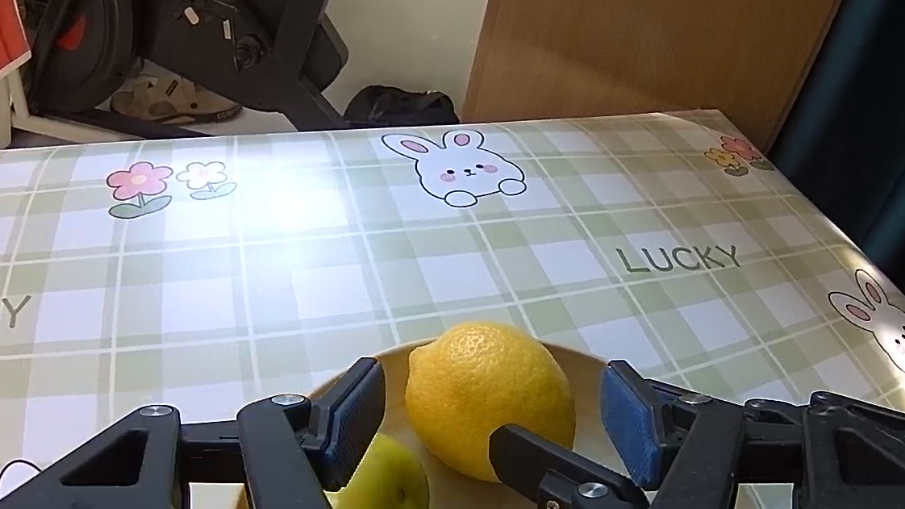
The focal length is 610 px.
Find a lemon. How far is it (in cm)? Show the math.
Position in the image: (481, 377)
Edge pixels: (416, 431), (557, 364)
Span in pixels = √((557 - 416)² + (431 - 364)²) = 156 px
Physical span ≈ 5.4 cm
Depth = focal length · physical span / span in pixels = 610 · 5.4 / 156 = 21.1 cm
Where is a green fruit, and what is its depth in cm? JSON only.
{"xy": [387, 494], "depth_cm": 16.7}
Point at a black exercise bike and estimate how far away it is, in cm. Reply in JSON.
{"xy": [257, 39], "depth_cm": 88.6}
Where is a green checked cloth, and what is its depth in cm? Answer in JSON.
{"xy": [42, 294], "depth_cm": 23.2}
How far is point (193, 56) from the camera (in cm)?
93.1
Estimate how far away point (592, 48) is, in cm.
53.6
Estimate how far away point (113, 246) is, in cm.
26.6
